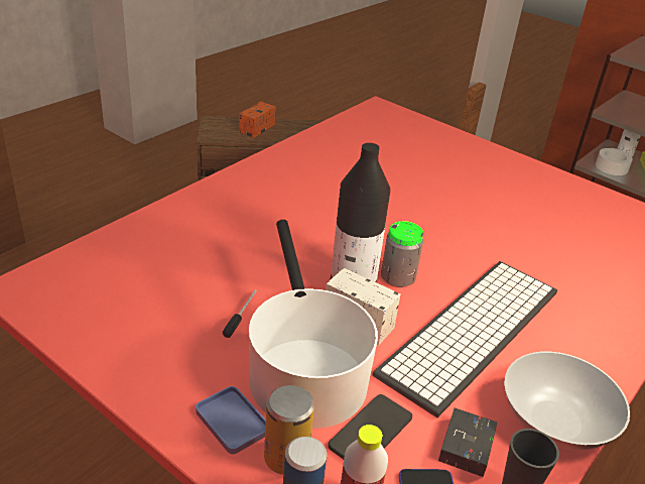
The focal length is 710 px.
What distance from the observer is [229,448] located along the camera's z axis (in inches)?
41.06

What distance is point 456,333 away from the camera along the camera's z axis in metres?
1.275

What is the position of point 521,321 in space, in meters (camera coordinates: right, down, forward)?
(0.367, 0.146, 1.320)

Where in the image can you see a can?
[286, 422]

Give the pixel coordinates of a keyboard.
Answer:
[465, 338]

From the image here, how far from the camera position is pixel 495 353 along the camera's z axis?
1246 millimetres

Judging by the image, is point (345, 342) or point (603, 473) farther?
point (603, 473)

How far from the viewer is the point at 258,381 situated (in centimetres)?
109.4

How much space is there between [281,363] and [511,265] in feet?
1.840

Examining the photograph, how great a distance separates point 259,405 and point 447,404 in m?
0.301

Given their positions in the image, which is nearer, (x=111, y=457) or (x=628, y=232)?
(x=628, y=232)

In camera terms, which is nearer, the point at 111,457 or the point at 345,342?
the point at 345,342

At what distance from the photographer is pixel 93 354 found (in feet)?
3.899

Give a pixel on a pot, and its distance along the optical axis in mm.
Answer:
(311, 345), 1240 mm

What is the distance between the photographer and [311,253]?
1.462 meters

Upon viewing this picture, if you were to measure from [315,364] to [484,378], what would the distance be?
286 millimetres

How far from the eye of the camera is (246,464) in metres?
1.037

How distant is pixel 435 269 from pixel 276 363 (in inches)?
16.67

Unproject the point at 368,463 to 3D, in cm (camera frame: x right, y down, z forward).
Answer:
(5.8, 28.1, 90.8)

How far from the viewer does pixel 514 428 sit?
3.710ft

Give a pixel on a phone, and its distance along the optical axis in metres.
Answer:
(373, 414), 1.119 metres
